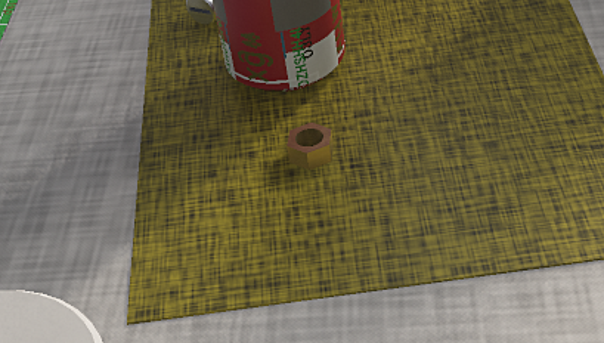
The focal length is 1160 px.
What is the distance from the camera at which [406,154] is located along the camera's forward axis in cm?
52.2

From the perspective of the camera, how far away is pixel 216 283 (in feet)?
1.561

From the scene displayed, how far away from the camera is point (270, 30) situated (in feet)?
1.769

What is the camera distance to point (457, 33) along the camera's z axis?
59.0 centimetres
